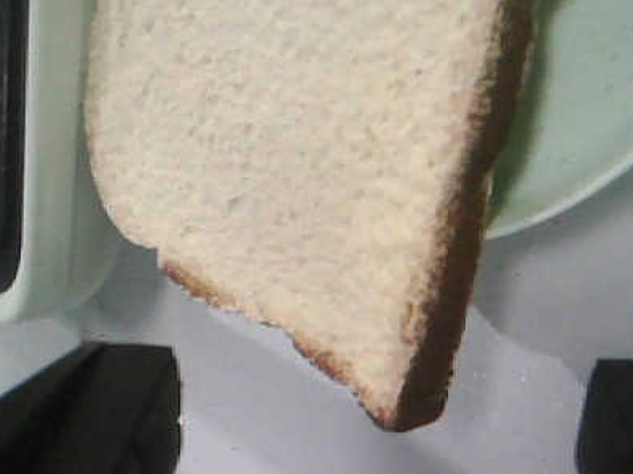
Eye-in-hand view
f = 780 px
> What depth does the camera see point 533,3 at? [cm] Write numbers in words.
Fifteen centimetres
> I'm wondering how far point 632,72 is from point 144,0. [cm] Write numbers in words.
Thirteen centimetres
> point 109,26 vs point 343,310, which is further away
Point 109,26
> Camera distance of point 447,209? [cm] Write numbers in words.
Fifteen centimetres
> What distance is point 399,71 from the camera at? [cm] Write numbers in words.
Sixteen centimetres
